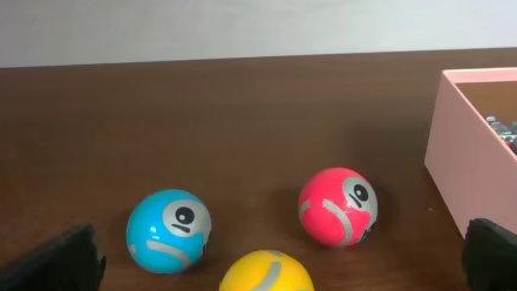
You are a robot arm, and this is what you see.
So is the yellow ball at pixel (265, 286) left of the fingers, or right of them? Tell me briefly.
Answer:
Confirmed: left.
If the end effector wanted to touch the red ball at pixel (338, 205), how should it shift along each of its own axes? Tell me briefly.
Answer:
Shift 37 mm right, 108 mm down and 139 mm forward.
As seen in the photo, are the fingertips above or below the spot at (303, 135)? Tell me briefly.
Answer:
In the photo, the fingertips are below the spot at (303, 135).
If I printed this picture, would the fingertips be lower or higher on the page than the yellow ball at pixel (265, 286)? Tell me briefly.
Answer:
The fingertips are higher in the picture.
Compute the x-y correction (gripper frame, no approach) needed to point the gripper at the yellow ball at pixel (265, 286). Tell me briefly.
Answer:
Move the gripper 11 mm left and 109 mm down.
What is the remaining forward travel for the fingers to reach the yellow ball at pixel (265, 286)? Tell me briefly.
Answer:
About 73 mm.
